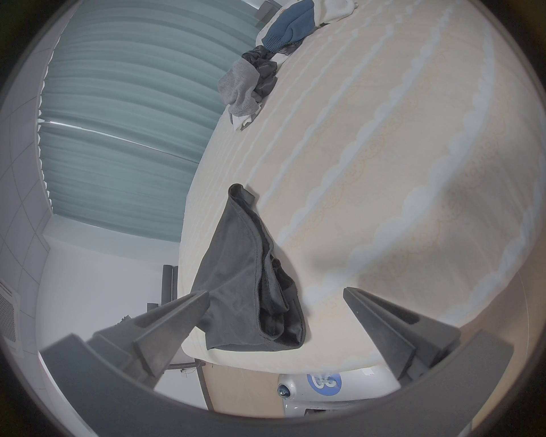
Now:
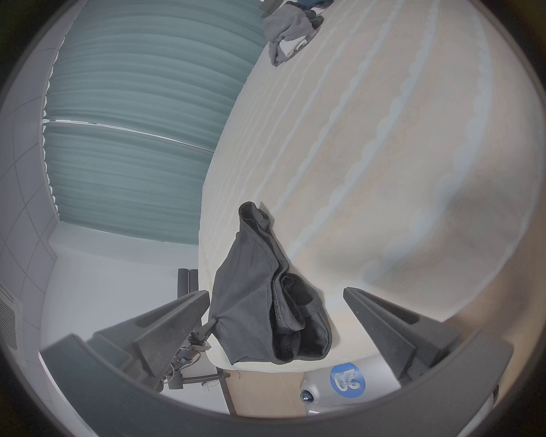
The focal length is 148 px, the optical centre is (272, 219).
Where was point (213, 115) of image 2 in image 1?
[199, 129]
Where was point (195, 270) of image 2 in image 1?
[177, 266]
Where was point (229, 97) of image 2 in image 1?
[215, 112]
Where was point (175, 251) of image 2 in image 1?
[161, 248]
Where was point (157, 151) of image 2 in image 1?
[146, 159]
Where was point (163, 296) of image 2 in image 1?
[149, 292]
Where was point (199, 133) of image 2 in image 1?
[185, 144]
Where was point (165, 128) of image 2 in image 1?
[153, 138]
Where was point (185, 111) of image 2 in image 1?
[172, 123]
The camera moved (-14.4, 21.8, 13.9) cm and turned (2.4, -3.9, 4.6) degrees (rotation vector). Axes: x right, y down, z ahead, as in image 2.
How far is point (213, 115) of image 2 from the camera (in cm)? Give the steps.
Same point in image 1: (199, 129)
Lens distortion: too large to triangulate
Depth by eye ≈ 123.0 cm
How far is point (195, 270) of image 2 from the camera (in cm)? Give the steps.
Same point in image 1: (177, 266)
Lens distortion: too large to triangulate
Depth by eye ≈ 207.4 cm
